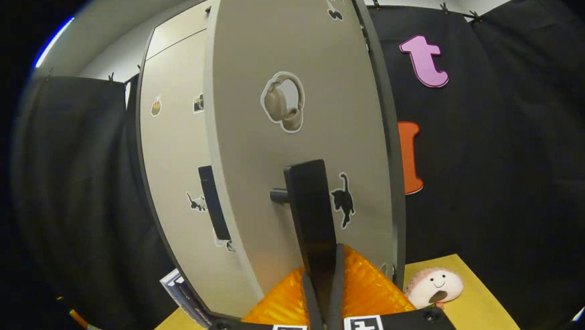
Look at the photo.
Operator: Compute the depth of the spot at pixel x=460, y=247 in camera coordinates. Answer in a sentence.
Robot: From the look of it, the spot at pixel x=460, y=247 is 27.1 cm from the camera.
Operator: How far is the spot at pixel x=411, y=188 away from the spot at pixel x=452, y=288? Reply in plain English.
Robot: Straight-line distance, the spot at pixel x=411, y=188 to the spot at pixel x=452, y=288: 18.4 cm.
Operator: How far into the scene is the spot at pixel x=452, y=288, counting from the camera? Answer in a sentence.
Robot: The photo places the spot at pixel x=452, y=288 at a depth of 16.3 cm.
